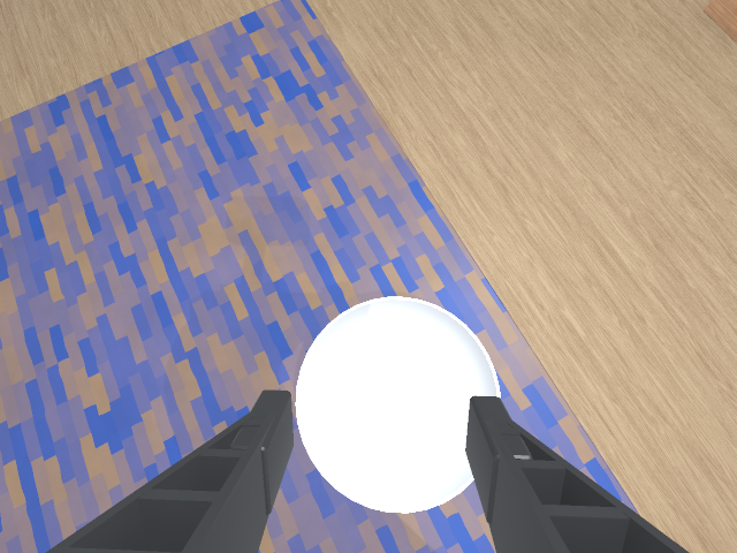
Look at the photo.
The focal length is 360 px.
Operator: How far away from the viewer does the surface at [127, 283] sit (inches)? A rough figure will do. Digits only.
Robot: 17
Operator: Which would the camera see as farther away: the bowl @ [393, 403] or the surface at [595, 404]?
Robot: surface at [595, 404]
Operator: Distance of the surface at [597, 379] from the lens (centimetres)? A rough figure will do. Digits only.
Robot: 126
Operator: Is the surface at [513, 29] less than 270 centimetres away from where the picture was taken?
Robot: yes
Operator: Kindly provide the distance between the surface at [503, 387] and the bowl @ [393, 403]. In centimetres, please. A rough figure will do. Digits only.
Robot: 12
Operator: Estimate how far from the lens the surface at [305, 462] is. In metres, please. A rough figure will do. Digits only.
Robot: 0.37
